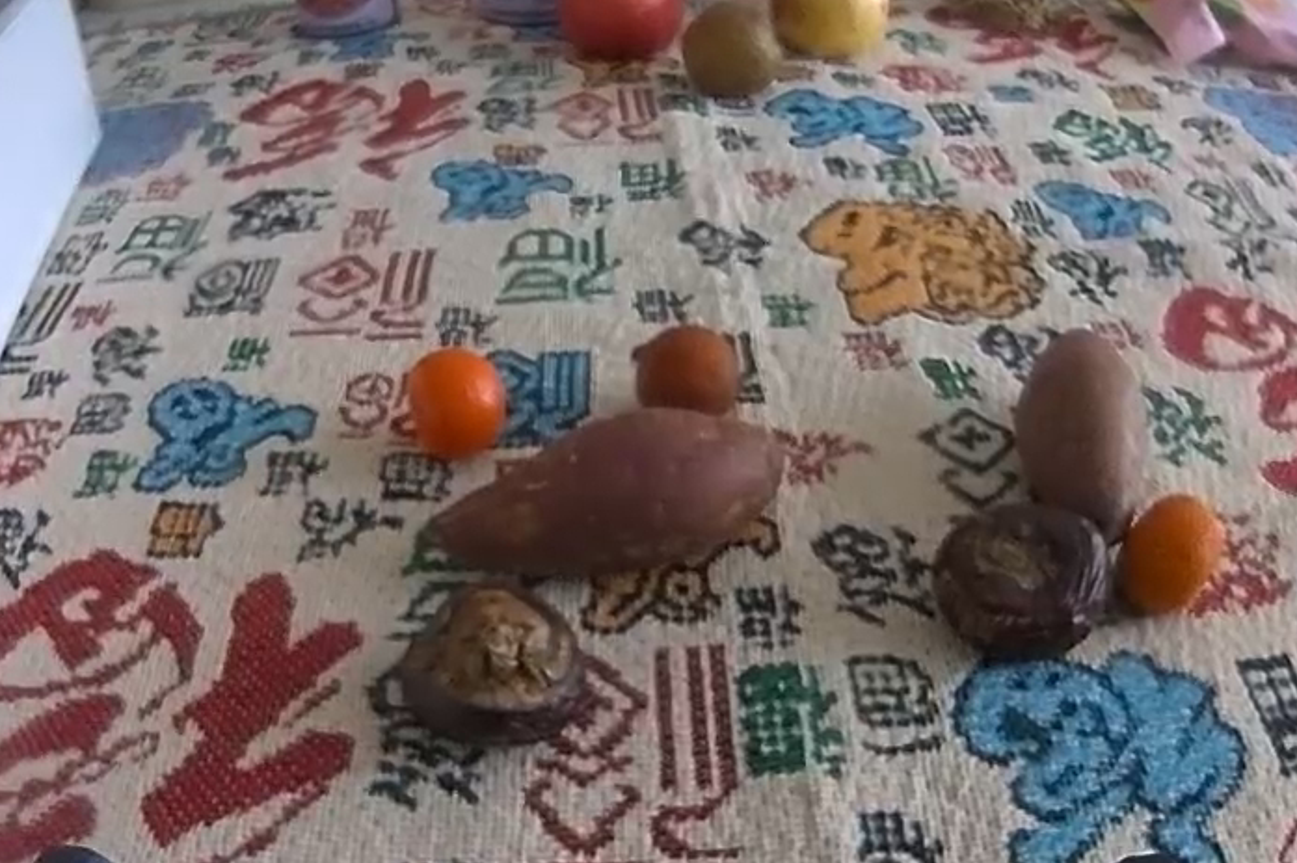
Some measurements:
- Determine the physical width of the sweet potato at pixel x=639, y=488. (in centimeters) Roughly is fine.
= 4
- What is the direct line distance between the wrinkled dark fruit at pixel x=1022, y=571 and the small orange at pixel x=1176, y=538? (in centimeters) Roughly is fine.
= 5
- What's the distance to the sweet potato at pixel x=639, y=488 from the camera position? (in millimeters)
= 283
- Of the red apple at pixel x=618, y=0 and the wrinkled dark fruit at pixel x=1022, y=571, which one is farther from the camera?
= red apple
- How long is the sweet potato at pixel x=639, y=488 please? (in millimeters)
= 88
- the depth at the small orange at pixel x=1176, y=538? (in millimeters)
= 270
